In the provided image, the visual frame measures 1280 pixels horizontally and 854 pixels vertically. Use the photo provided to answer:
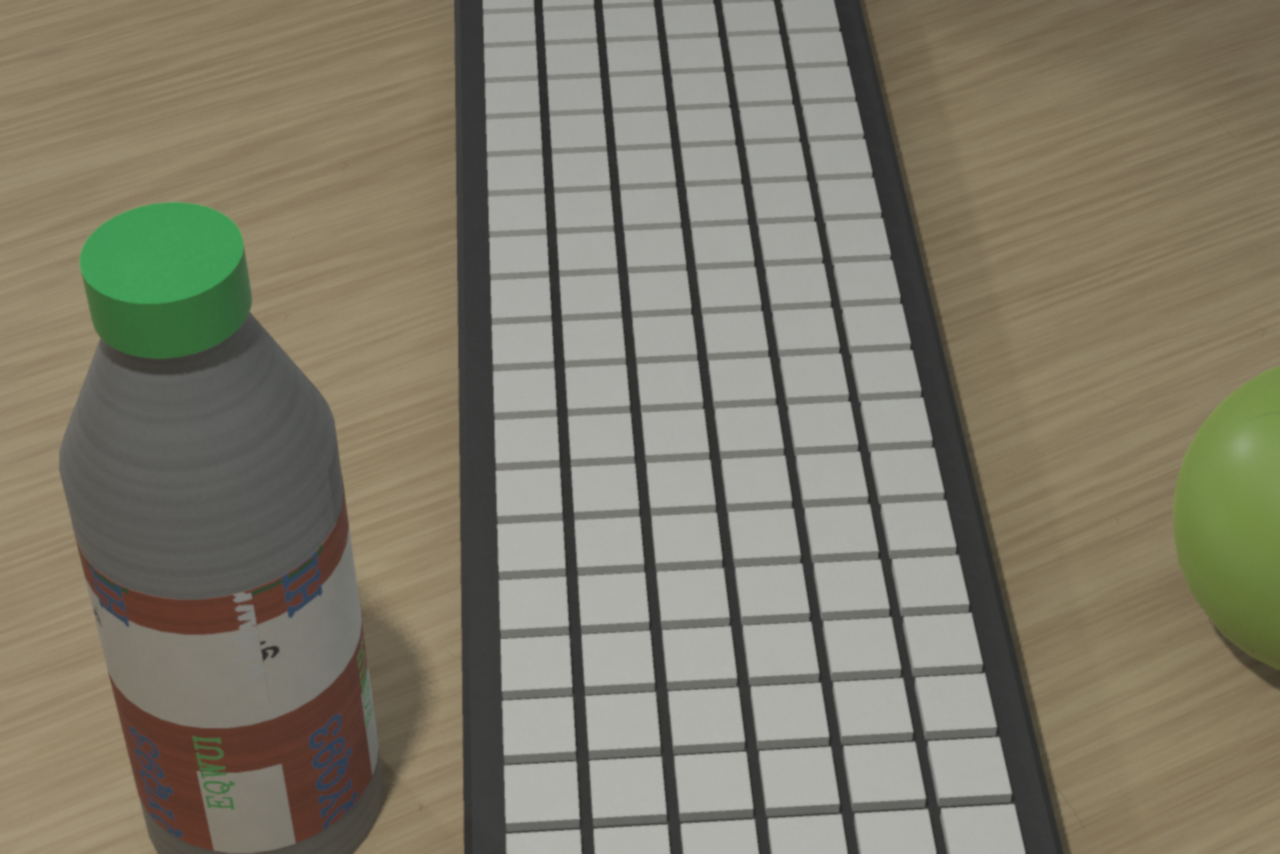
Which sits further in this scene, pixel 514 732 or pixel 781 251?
pixel 781 251

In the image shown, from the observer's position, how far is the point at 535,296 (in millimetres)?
653

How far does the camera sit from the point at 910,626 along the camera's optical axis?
562 mm

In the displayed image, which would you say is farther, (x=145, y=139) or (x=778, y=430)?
(x=145, y=139)

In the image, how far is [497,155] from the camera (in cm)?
70.4

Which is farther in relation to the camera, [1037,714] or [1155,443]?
[1155,443]

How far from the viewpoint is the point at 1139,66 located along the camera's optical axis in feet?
2.494

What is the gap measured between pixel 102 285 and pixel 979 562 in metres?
0.240

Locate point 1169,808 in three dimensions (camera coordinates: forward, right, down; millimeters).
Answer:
(543, 120, 87)

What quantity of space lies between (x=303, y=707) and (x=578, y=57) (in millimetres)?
301

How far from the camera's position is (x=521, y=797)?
52.6 centimetres

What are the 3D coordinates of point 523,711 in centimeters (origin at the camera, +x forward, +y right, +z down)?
(54.4, -2.6, 6.5)

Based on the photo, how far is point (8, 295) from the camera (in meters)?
0.683

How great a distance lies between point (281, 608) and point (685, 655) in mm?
117

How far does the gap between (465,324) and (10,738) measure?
16.7 cm

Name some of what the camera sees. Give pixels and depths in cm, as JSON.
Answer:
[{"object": "keyboard", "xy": [713, 454], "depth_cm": 61.1}]

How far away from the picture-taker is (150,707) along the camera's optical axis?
49.2 centimetres

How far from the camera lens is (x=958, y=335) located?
66.5 cm
